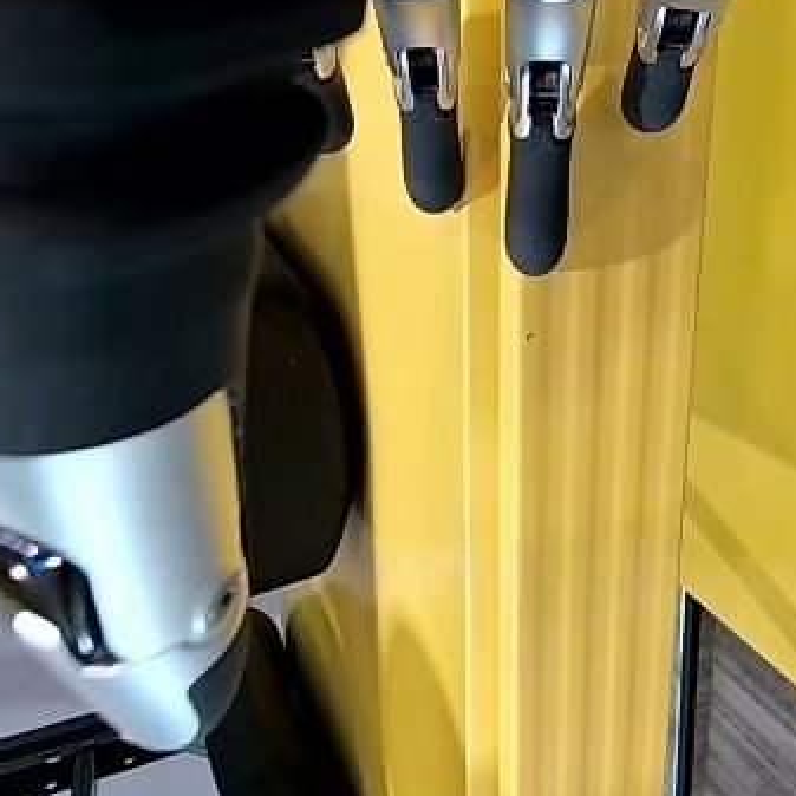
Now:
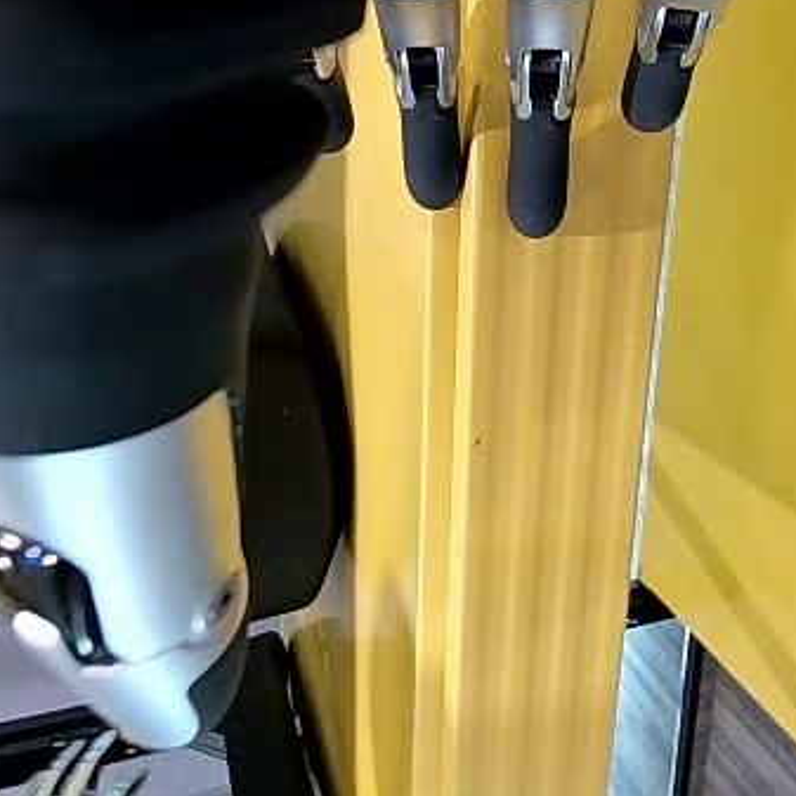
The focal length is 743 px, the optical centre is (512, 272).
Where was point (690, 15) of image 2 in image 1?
on the gripper
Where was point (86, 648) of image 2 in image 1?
on the gripper
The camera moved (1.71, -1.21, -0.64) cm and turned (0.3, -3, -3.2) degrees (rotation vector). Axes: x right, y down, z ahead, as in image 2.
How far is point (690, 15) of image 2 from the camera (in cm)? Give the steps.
Match in image 1: it moves with the camera, so can't triangulate
Estimated depth ~ 10.8 cm
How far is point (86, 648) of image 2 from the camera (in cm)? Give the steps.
Match in image 1: it moves with the camera, so can't triangulate
Estimated depth ~ 7.8 cm
